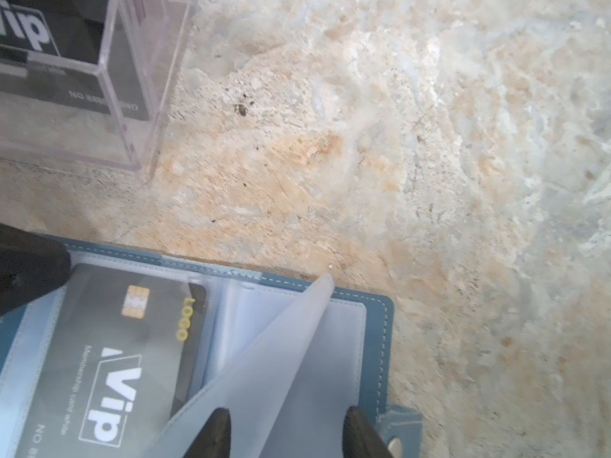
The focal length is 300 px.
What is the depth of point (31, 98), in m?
0.132
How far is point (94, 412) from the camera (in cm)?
11.0
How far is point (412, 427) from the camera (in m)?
0.124
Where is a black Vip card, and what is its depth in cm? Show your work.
Position in the image: (113, 385)
Opposite edges: (41, 374), (172, 414)
Size in the image = √((172 − 41)² + (414 − 374)²) = 137 px
Real size ≈ 5.1 cm
Distance from the camera = focal length × real size / size in the image = 300 × 5.1 / 137 = 11.2 cm
